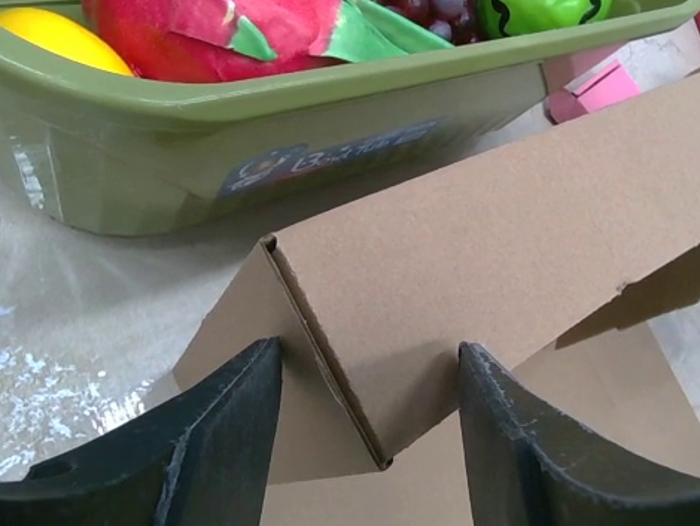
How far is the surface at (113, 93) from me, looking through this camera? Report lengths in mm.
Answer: Approx. 147 mm
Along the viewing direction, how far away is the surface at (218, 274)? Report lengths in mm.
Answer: Approx. 317 mm
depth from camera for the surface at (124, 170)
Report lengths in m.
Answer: Approx. 0.207 m
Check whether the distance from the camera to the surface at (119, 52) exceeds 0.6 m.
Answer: Nope
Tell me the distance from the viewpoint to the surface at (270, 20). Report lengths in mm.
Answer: Approx. 243 mm
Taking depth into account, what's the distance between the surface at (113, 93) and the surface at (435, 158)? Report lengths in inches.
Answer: Approx. 11.0 in
